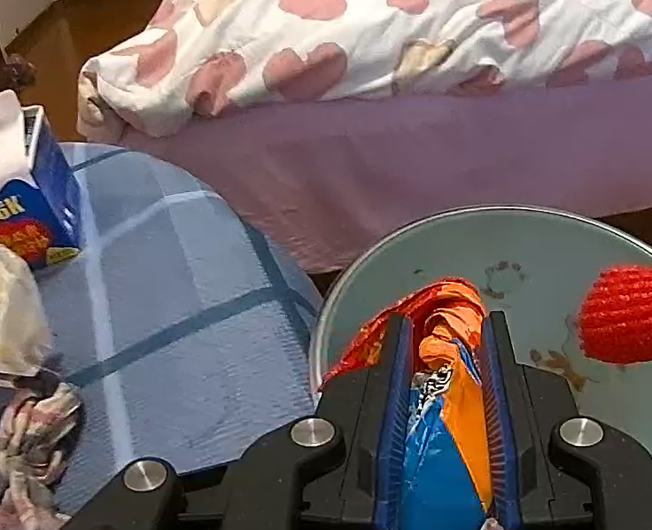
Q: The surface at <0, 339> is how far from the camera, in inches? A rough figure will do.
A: 8 inches
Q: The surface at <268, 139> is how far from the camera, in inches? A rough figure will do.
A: 30 inches
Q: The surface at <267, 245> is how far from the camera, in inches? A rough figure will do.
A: 13 inches
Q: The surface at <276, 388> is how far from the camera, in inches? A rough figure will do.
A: 10 inches
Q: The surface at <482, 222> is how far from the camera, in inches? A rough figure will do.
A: 13 inches
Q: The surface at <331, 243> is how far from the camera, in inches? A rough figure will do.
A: 35 inches
